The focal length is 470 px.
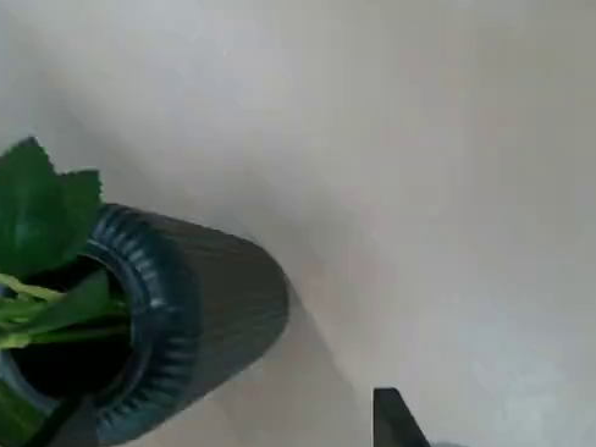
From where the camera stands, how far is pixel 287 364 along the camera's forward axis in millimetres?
344

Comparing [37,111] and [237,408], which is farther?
[37,111]

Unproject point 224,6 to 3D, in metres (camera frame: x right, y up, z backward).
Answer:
(-0.061, 0.178, -0.384)

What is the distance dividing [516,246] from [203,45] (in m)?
0.282

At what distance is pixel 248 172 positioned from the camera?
0.365 meters

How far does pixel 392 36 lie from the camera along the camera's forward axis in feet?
1.174

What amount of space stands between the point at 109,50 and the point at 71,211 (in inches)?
11.32

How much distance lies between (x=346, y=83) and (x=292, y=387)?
9.00 inches

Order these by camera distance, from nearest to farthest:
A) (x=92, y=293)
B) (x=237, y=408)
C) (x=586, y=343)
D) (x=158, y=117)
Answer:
(x=92, y=293) < (x=586, y=343) < (x=237, y=408) < (x=158, y=117)

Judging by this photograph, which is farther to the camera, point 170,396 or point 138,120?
point 138,120

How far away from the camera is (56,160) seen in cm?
39.5

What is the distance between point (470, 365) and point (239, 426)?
169 mm

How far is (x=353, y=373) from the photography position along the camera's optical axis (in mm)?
336

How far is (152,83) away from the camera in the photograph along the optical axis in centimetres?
38.7

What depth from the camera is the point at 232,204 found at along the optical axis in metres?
0.364

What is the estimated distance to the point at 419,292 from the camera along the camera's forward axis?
335 millimetres

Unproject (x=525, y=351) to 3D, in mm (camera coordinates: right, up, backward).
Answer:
(150, -84, -320)

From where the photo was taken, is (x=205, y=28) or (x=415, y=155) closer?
(x=415, y=155)

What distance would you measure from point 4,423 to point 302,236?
224mm

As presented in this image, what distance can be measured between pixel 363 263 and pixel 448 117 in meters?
0.120

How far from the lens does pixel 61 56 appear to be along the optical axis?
40.6 centimetres

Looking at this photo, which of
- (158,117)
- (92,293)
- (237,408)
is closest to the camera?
(92,293)

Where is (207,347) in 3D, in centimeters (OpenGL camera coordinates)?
(-3.9, -5.3, -20.1)
